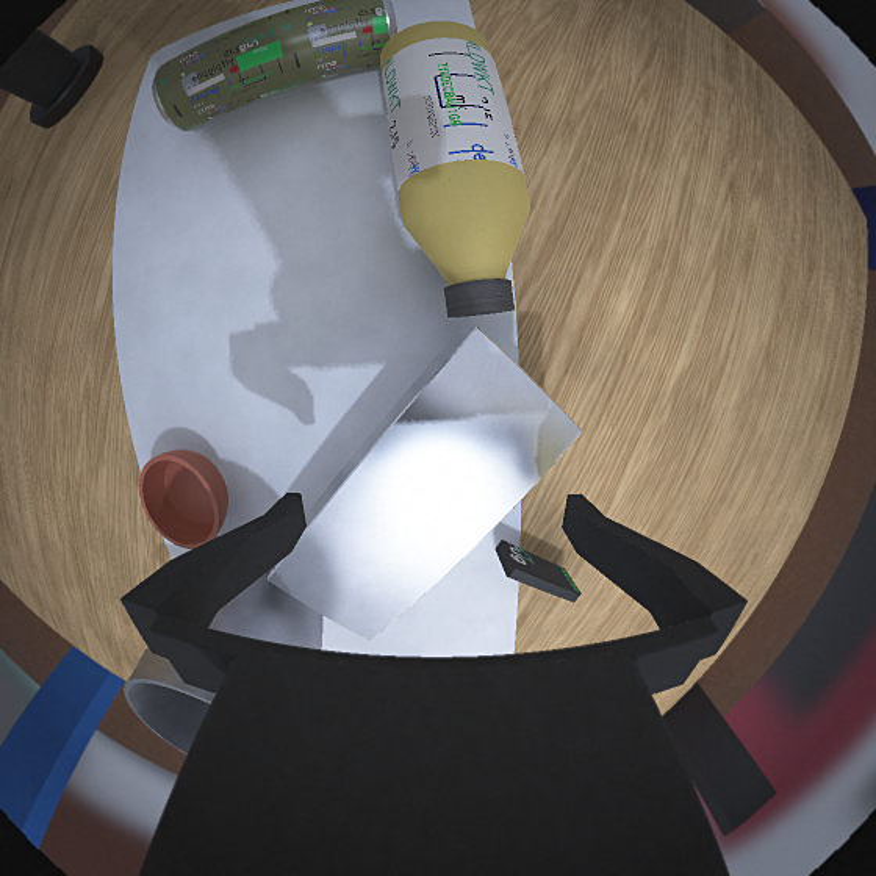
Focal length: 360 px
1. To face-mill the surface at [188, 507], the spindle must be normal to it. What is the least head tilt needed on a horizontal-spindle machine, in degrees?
89°
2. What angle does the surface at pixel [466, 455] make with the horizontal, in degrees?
0°
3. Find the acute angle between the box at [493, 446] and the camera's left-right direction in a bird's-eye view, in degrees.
49°
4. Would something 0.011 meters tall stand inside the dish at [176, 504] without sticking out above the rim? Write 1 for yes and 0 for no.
1
